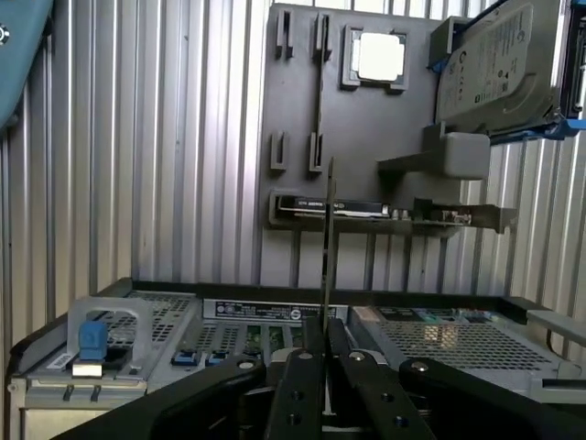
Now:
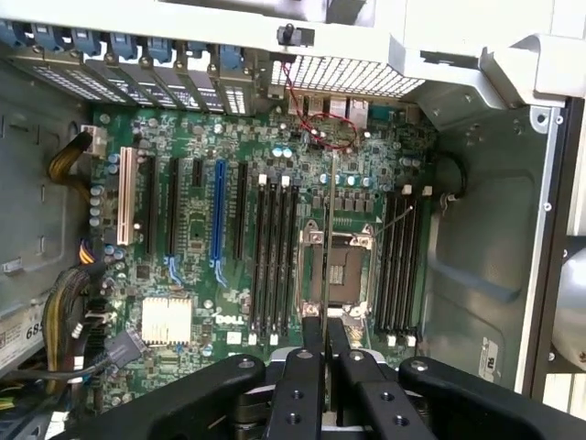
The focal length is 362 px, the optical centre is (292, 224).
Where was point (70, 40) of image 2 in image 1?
hidden
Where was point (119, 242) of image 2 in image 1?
out of view
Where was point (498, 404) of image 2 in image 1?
on the gripper
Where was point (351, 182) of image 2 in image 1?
hidden
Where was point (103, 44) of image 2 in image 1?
hidden
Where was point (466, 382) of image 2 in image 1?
on the gripper
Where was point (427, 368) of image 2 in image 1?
on the gripper
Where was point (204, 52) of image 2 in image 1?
hidden
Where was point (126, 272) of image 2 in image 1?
out of view
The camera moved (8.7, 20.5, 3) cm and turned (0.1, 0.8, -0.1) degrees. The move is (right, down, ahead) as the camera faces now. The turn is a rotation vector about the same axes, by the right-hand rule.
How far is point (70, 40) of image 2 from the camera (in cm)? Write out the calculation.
Same point in image 1: hidden, so can't triangulate
Estimated depth ≈ 21.2 cm
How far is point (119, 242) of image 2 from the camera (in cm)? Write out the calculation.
Same point in image 1: out of view, so can't triangulate
Estimated depth ≈ 32.0 cm
